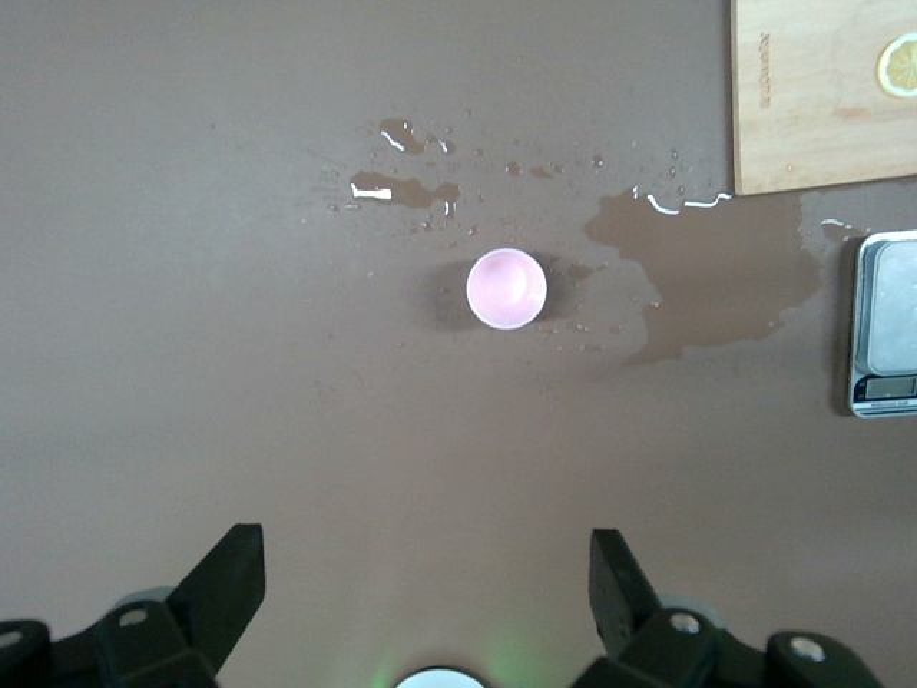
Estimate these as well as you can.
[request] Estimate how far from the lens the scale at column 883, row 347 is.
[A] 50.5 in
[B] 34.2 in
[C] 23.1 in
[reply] [C] 23.1 in
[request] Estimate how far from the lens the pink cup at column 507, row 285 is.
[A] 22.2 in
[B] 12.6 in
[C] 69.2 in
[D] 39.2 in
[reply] [A] 22.2 in
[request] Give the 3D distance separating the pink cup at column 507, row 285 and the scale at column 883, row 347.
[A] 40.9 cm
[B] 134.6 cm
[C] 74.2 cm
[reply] [A] 40.9 cm
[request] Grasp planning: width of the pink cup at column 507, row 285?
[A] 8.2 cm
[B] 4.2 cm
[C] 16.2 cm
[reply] [A] 8.2 cm
